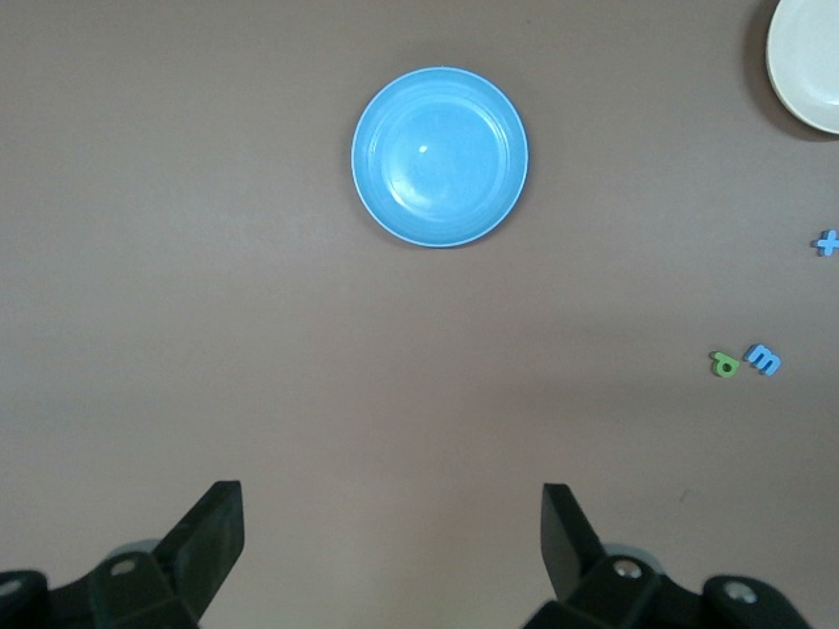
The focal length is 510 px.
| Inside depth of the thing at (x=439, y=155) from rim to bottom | 1.7 cm |
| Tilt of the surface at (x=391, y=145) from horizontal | 9 degrees |
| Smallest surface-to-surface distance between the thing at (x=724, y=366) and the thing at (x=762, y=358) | 1.2 cm |
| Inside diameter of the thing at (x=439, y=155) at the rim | 18.5 cm |
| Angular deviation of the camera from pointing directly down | 6 degrees |
